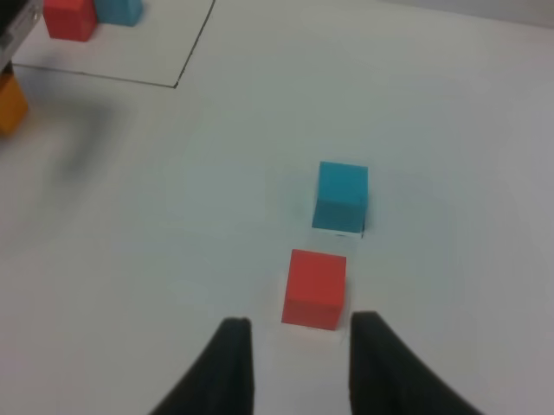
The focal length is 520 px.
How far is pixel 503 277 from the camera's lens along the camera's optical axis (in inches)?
15.86

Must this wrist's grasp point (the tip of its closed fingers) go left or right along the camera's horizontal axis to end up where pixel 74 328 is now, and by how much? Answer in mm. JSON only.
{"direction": "left", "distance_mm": 141}

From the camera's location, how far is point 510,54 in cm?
59.4

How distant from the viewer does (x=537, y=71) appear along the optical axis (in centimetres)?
57.7

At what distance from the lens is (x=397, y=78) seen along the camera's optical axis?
1.823 feet

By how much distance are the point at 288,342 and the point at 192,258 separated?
99 millimetres

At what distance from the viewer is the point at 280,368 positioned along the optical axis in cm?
34.8

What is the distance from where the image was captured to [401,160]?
1.569 feet

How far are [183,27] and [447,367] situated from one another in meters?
0.45

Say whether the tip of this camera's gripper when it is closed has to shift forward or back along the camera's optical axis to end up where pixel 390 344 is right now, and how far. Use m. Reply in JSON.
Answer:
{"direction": "back", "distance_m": 0.020}

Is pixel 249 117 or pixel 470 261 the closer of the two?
pixel 470 261

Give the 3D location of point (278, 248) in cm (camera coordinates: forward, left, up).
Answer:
(40.9, -0.2, -3.0)

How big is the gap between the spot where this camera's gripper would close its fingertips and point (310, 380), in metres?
0.24

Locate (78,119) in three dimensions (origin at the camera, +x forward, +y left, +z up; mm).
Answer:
(487, 182, 85)

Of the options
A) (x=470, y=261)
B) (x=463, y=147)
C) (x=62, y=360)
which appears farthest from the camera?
(x=463, y=147)

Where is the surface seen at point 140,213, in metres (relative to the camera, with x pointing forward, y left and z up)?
(0.423, 0.109, -0.002)

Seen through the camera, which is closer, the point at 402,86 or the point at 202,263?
the point at 202,263

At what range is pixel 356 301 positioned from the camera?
38.3 centimetres

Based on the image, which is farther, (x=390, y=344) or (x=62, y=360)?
(x=62, y=360)

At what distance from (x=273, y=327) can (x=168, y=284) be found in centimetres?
8.4

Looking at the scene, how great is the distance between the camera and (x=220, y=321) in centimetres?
36.7

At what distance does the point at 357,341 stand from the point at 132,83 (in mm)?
474

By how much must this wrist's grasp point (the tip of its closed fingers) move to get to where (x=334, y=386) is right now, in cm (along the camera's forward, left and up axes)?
(22.2, -3.4, -8.4)

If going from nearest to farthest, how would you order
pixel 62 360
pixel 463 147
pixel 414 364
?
pixel 414 364, pixel 62 360, pixel 463 147

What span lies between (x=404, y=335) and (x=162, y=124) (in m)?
0.29

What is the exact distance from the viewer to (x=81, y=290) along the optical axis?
376 millimetres

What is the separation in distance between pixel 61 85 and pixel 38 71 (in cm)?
3.3
